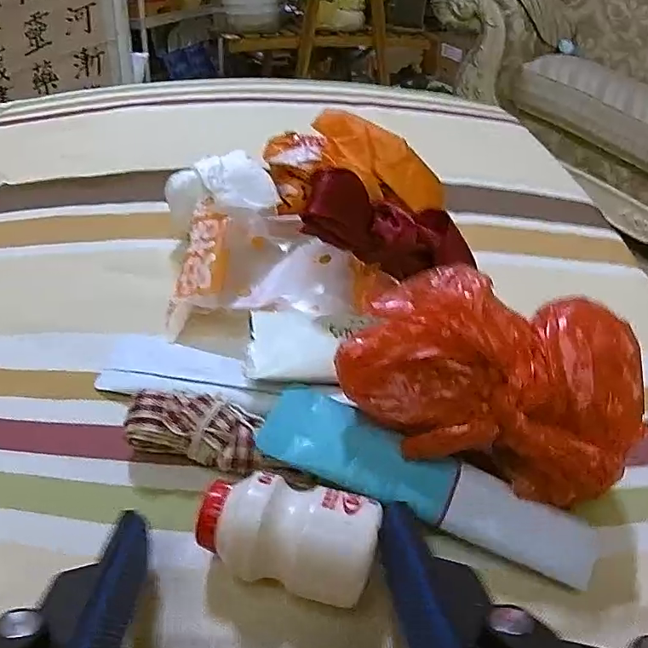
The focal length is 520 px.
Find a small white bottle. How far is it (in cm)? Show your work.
Pixel: (315, 540)
Opposite edges: (199, 510), (373, 558)
Size in the image = sqrt((373 - 199)^2 + (558 - 510)^2) = 180 px
Real size: about 4.0 cm
Distance = focal length * real size / size in the image = 520 * 4.0 / 180 = 11.6 cm
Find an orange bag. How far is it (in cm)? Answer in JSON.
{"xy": [452, 370], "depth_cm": 11.4}
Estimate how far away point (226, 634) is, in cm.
11.4
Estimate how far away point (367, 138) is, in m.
0.18
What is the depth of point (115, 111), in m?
0.33
